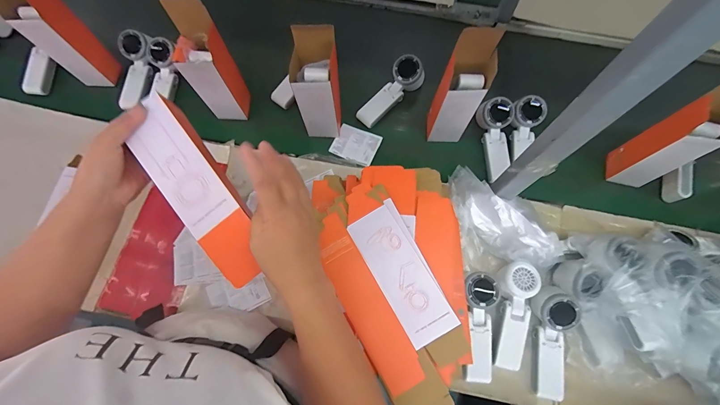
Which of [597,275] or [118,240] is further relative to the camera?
[118,240]

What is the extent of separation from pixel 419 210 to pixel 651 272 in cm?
34.9

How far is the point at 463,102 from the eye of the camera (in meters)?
0.55

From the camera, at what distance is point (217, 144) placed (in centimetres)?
67.1

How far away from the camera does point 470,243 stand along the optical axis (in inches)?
23.14

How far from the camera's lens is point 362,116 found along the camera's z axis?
0.67 meters

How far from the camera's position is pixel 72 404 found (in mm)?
204

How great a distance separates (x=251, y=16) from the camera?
2.464 ft

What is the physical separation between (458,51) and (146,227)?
2.005 feet

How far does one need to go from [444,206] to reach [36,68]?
2.856 ft

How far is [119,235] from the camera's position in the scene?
1.963ft

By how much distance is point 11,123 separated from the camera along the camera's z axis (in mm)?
667

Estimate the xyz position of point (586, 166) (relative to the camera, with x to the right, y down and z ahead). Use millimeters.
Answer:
(448, -70, 666)

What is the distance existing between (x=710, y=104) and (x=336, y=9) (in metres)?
0.71

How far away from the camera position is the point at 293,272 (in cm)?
34.1

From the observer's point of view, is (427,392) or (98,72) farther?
(98,72)

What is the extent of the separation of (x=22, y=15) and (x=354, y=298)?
725mm

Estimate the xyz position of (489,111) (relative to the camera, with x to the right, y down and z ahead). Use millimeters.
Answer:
(246, -174, 643)

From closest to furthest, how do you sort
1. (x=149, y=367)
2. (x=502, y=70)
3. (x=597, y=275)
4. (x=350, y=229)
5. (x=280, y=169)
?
1. (x=149, y=367)
2. (x=280, y=169)
3. (x=350, y=229)
4. (x=597, y=275)
5. (x=502, y=70)

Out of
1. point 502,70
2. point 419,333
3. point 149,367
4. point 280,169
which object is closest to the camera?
point 149,367

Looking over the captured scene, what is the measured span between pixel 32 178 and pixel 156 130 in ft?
1.46

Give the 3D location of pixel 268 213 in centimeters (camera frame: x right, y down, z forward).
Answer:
(-9.2, 1.1, 33.7)

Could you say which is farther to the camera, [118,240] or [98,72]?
[98,72]
